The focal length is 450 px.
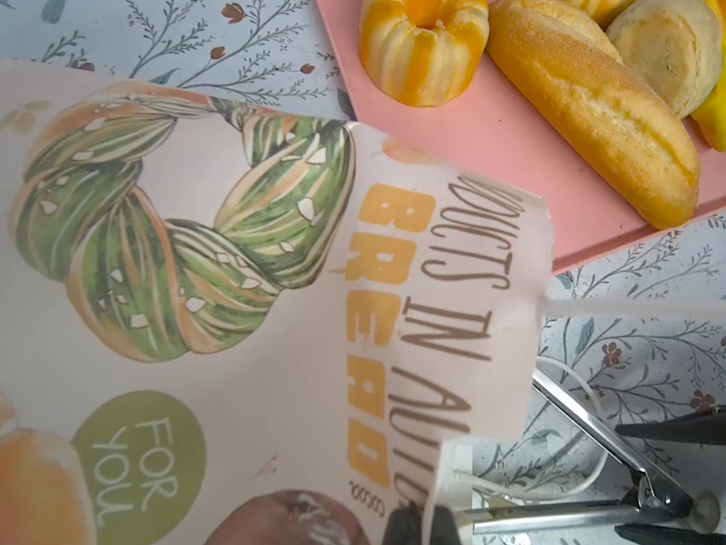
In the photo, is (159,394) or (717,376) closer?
(159,394)

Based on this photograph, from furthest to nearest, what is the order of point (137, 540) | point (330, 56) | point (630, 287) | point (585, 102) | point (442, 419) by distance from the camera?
1. point (330, 56)
2. point (630, 287)
3. point (585, 102)
4. point (137, 540)
5. point (442, 419)

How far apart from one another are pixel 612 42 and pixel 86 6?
366 millimetres

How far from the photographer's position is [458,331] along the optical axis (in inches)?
4.44

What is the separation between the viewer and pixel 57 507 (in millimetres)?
136

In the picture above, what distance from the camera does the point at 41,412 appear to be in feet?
0.469

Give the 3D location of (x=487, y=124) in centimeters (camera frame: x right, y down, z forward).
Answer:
(9.3, -10.3, 32.4)

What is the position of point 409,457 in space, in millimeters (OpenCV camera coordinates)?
(11, 40, 101)

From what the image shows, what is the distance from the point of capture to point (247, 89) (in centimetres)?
32.7

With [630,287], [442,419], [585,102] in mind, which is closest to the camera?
[442,419]

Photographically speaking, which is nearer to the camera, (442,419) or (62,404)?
(442,419)

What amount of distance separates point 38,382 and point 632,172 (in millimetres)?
316

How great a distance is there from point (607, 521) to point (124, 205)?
0.298 meters

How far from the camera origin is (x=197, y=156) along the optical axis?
157 mm

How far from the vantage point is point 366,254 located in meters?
0.135

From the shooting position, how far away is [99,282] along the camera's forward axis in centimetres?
14.8

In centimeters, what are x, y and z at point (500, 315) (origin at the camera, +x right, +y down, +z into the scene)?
(3.6, 1.0, 11.2)

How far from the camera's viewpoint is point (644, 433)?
240mm

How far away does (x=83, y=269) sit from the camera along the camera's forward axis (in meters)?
0.150

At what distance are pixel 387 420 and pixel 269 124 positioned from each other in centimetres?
10.2

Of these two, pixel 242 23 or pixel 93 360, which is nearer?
pixel 93 360

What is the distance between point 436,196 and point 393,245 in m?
0.020

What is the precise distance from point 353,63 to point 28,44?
0.212 meters
